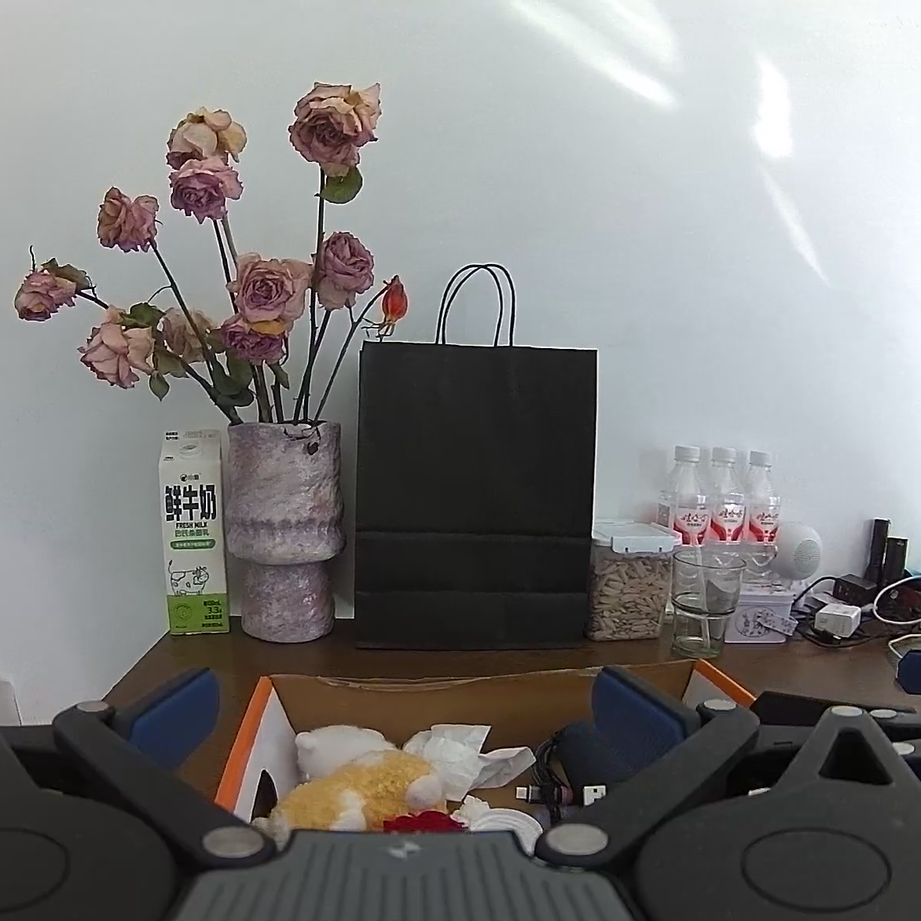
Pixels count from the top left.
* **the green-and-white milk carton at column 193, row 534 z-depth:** 0.621 m
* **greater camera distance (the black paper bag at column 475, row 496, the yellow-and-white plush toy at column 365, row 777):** the black paper bag
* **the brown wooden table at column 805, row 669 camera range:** 0.525 m
